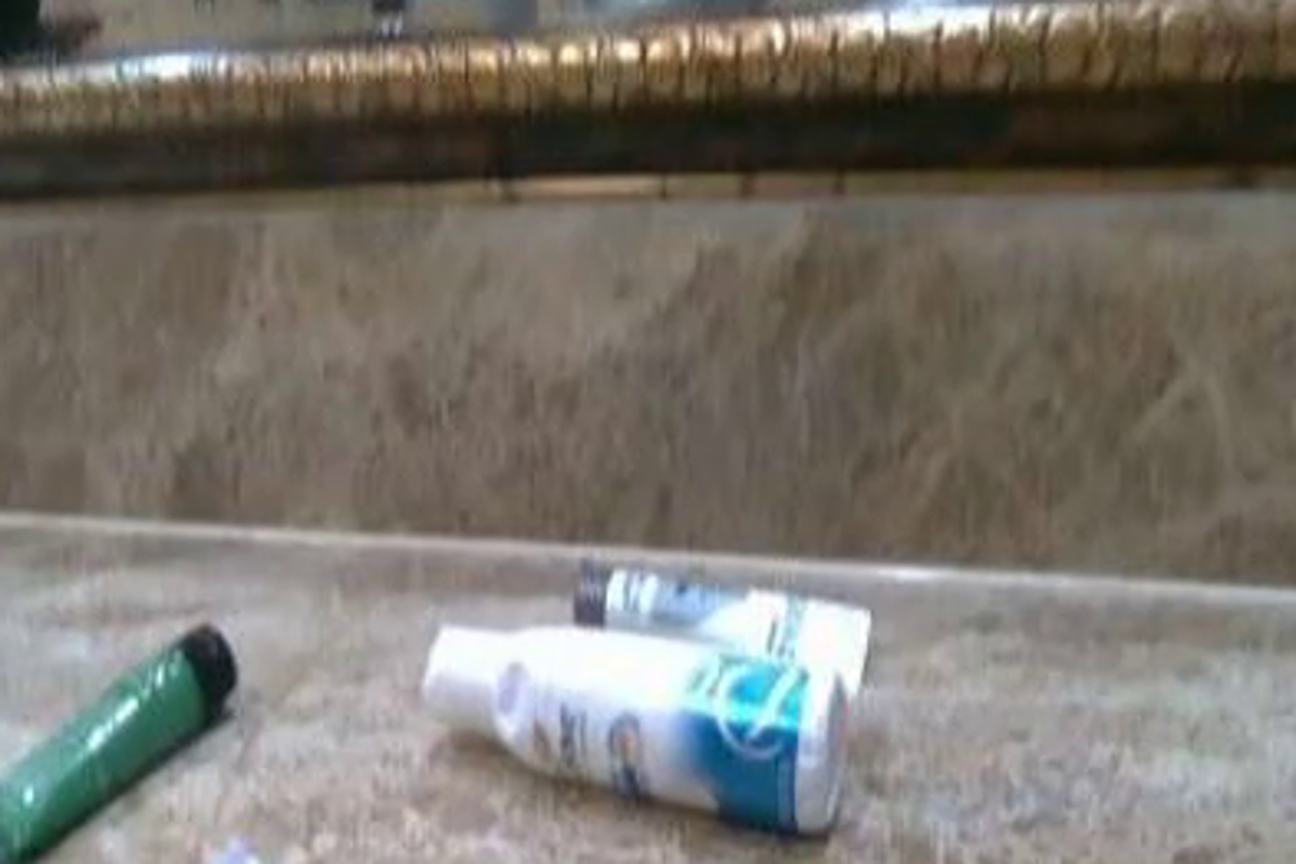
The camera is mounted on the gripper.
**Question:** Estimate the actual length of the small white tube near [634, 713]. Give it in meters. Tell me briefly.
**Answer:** Tip to tip, the small white tube near [634, 713] measures about 0.140 m.

